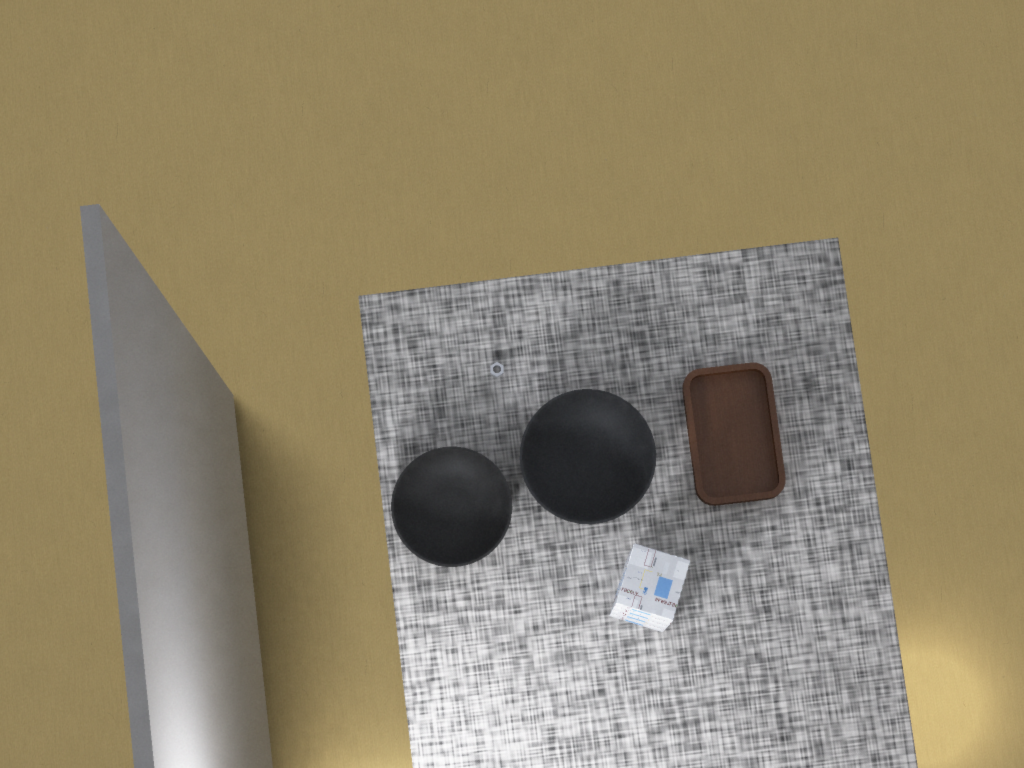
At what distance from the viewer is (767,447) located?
300.9 cm

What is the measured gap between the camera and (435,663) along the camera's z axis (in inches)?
116.83

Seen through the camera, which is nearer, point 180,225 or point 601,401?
point 601,401

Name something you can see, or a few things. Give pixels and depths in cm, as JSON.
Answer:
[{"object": "tray", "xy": [733, 434], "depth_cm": 301.2}]

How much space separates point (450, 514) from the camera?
299.4cm

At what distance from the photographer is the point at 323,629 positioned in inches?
142.80

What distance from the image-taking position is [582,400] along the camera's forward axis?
117.71 inches

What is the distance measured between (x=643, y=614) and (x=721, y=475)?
0.267 meters

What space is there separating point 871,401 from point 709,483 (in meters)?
0.753

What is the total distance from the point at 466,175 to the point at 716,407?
0.871m

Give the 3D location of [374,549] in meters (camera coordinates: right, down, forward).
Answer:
(-0.207, 0.250, 3.647)

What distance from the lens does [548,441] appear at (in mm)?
3003

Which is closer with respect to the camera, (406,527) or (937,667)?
(406,527)

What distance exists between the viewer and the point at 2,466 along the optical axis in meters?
3.669

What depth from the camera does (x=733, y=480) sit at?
300.2 centimetres

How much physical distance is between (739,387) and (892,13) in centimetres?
101.3

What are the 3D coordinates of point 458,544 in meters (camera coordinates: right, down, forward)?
(-0.066, 0.198, 2.986)
